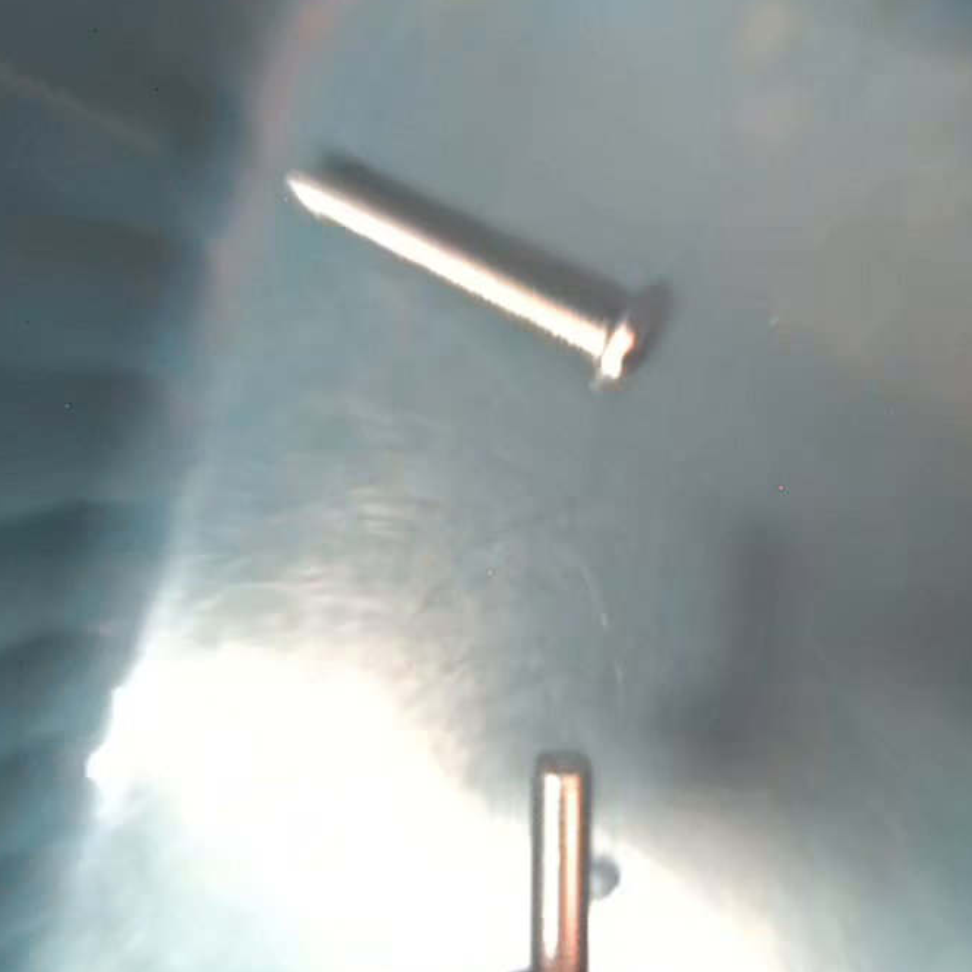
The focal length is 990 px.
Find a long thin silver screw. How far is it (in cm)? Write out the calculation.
Pixel: (533, 286)
Edge pixels: (296, 200), (651, 346)
Apparent size = √((651 − 296)² + (346 − 200)²) = 384 px
Real size ≈ 4.6 cm
Distance from the camera = focal length × real size ÷ apparent size = 990 × 4.6 ÷ 384 = 11.9 cm
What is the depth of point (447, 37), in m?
0.114
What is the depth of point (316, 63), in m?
0.115
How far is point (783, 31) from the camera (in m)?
0.111
